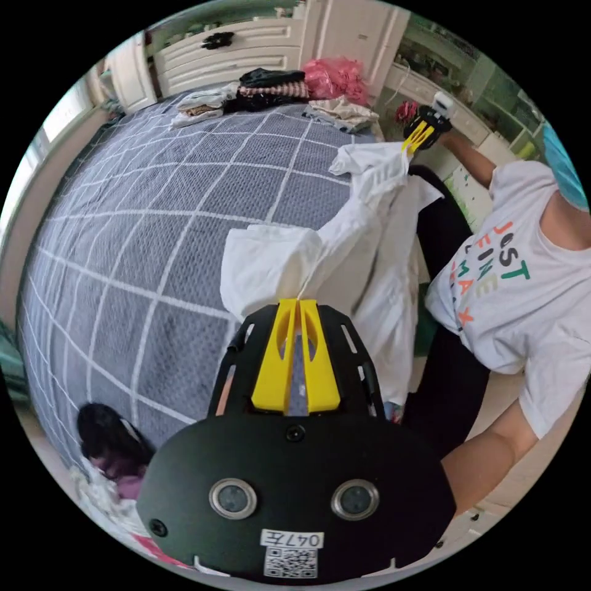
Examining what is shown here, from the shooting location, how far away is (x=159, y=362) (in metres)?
0.24

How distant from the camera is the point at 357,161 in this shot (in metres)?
0.40

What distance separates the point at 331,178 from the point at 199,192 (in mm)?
336

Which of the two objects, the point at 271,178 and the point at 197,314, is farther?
the point at 271,178

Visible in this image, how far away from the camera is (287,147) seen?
0.41 m

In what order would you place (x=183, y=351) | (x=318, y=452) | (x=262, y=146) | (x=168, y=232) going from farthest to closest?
(x=262, y=146)
(x=168, y=232)
(x=183, y=351)
(x=318, y=452)

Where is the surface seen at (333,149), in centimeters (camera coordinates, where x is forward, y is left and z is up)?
(41.9, -11.5, 47.7)

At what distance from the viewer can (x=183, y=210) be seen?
0.33 m

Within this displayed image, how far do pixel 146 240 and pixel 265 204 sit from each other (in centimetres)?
29.4

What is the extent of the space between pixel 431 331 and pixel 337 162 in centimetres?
62.1

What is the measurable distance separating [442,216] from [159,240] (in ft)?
2.56

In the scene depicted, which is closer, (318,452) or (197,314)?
(318,452)

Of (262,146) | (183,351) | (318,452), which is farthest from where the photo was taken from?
(262,146)

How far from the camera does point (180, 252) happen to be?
0.975ft

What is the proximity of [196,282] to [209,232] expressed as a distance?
110 mm

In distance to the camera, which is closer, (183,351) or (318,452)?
(318,452)

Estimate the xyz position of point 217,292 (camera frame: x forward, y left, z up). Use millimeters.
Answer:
(284, 139, 14)

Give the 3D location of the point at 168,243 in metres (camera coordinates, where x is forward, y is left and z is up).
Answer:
(0.301, 0.276, 0.123)

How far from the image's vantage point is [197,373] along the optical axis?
248mm

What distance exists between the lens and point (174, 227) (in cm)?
31.2

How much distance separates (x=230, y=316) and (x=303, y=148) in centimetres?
52.9

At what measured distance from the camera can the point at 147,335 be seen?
25.0 centimetres

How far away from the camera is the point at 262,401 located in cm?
6.1
